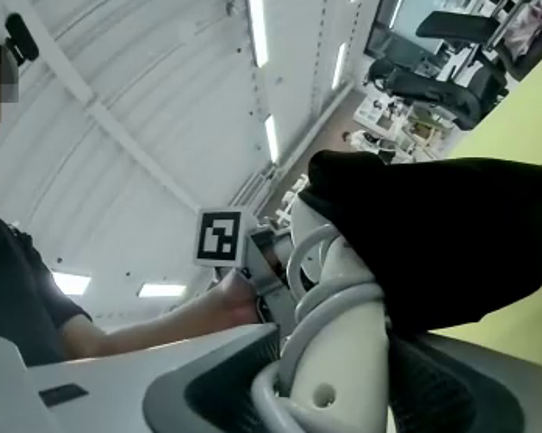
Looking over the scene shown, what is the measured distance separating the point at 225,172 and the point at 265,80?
63.56 inches

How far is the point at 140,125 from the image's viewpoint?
2.215 metres

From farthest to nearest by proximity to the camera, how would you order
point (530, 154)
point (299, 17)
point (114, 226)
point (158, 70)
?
point (299, 17) → point (114, 226) → point (158, 70) → point (530, 154)

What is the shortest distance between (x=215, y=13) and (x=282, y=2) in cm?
119.8

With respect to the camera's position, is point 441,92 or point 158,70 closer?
point 441,92

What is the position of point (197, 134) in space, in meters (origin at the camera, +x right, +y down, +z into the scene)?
(-0.968, -1.024, 2.989)

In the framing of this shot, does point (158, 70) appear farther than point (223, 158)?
No

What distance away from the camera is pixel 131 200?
2.607 metres

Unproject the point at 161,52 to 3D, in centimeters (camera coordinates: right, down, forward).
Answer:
(-105.9, -143.8, 188.2)

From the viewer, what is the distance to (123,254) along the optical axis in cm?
287.9

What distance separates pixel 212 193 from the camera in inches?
160.25

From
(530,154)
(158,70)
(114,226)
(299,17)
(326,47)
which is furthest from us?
(326,47)

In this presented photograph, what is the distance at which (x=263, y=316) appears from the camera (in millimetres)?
246

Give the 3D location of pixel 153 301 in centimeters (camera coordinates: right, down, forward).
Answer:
(-204.5, 141.5, 392.5)

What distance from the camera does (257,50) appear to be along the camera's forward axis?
234.8cm

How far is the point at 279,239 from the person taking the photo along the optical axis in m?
0.246

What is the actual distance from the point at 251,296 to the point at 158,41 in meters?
2.432

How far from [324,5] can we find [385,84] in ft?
11.408

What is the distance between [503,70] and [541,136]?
52.78 inches

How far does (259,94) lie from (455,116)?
2.984m

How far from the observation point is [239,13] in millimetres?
2224

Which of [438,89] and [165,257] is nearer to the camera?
[438,89]

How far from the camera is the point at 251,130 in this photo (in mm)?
4007
